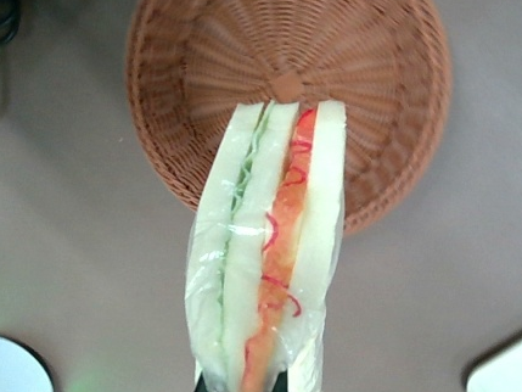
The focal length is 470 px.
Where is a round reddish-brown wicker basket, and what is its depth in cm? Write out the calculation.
Pixel: (284, 3)
Edge pixels: (129, 38), (449, 90)
Apparent span = √((449 - 129)² + (90 - 38)²) = 324 px
Actual span ≈ 28.8 cm
Distance from the camera = focal length × actual span / apparent span = 470 × 28.8 / 324 = 41.8 cm
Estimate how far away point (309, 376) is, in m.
0.150
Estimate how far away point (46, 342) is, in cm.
62.3
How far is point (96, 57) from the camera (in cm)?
49.3
